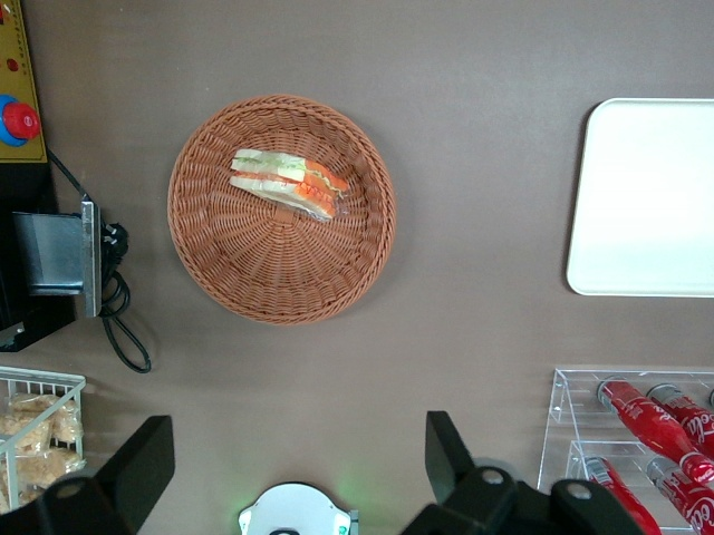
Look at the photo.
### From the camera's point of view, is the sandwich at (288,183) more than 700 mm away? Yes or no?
No

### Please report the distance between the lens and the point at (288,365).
About 664 mm

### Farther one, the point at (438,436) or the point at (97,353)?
The point at (97,353)

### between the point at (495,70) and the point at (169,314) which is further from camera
The point at (169,314)

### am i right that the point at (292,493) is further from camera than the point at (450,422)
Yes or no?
Yes

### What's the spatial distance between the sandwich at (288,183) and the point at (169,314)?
About 319 mm

